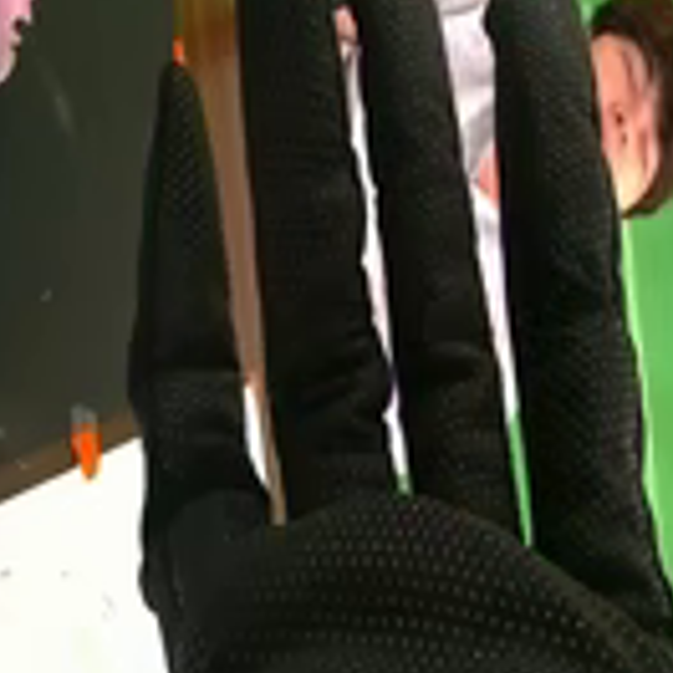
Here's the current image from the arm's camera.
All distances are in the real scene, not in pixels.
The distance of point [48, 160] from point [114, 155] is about 2 inches.
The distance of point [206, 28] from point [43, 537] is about 10 inches.
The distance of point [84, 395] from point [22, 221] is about 2 inches.
